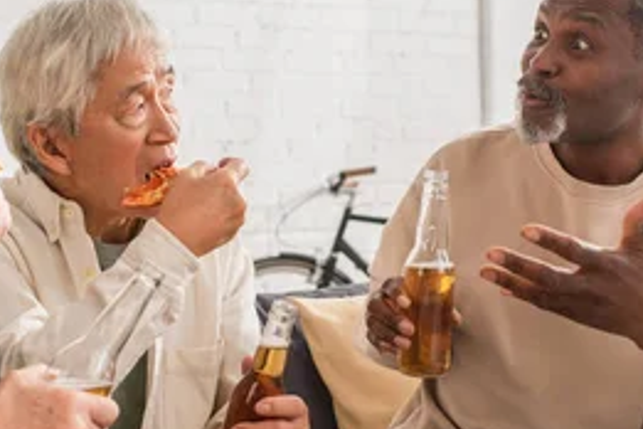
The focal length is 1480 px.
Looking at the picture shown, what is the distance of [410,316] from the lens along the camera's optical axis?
204 cm

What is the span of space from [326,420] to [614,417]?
549mm

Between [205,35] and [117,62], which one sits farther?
[205,35]

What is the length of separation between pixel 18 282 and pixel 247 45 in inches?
179

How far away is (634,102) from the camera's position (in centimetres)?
227

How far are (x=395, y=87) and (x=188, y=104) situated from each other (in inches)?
42.5

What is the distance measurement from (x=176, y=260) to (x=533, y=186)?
74 centimetres

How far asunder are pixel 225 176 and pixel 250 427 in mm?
320

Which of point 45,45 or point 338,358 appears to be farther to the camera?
point 338,358

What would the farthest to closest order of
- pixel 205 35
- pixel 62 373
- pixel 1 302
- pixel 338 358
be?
pixel 205 35, pixel 338 358, pixel 1 302, pixel 62 373

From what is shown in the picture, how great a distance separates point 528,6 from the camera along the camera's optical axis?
717cm

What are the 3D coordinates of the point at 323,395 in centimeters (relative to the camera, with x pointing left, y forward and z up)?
(0, 252, -31)

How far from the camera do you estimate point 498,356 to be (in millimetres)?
2188

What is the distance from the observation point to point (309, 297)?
8.86 ft

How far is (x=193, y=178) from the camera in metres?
1.76

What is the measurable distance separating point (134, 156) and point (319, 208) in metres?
4.44

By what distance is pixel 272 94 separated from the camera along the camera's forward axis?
21.3 ft

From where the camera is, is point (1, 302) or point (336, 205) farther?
point (336, 205)

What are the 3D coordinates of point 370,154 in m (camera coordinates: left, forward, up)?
(-0.22, 6.77, 0.27)

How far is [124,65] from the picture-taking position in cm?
211

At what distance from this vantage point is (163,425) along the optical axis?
194 cm

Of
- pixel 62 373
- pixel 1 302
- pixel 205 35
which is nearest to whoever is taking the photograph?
pixel 62 373

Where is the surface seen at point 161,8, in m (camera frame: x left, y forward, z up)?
(0.68, 6.24, 0.87)
